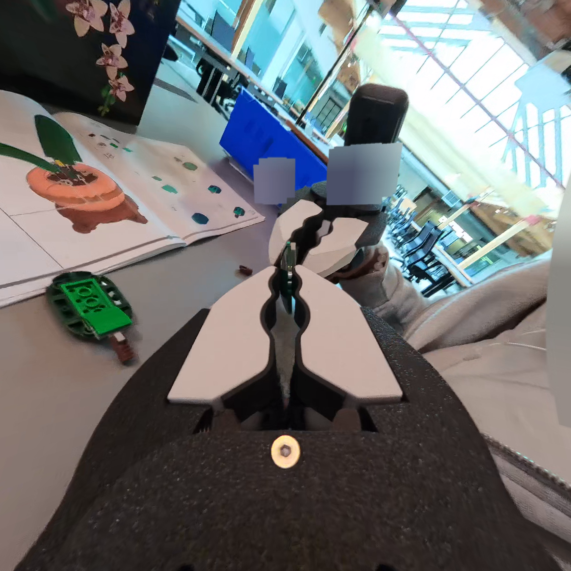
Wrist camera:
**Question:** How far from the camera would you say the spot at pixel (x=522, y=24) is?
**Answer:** The camera is 269.4 cm from the spot at pixel (x=522, y=24).

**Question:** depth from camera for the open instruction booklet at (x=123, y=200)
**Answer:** Depth: 20.1 cm.

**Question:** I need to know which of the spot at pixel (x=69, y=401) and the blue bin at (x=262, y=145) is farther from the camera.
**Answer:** It would be the blue bin at (x=262, y=145).

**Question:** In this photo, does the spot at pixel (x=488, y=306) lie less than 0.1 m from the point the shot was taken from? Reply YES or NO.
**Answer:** NO

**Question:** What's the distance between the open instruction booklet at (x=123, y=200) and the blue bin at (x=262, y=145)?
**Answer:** Close to 31.4 cm.

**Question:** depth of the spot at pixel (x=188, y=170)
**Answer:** It's about 33.9 cm away.

